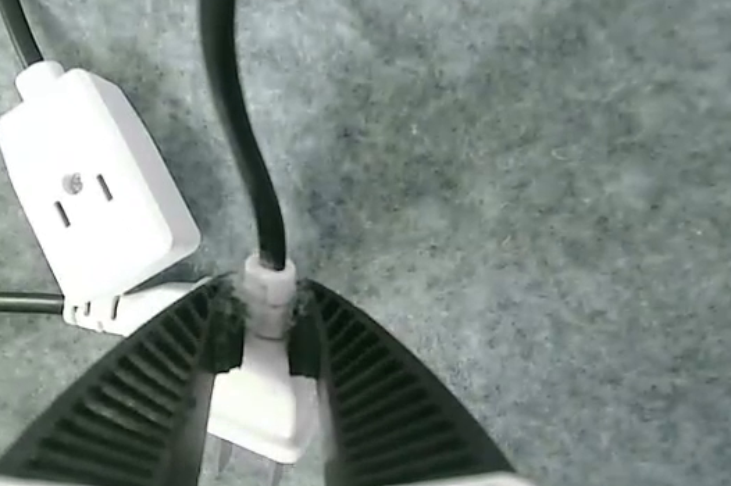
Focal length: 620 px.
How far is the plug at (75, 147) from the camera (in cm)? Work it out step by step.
True span ≈ 5.8 cm
Edges: (36, 65), (140, 282)
Apparent span = √((140 - 36)² + (282 - 65)²) = 241 px
Distance from the camera = focal length · true span / apparent span = 620 · 5.8 / 241 = 14.9 cm
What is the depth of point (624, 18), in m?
0.14
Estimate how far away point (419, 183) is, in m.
0.15
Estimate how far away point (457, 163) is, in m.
0.15
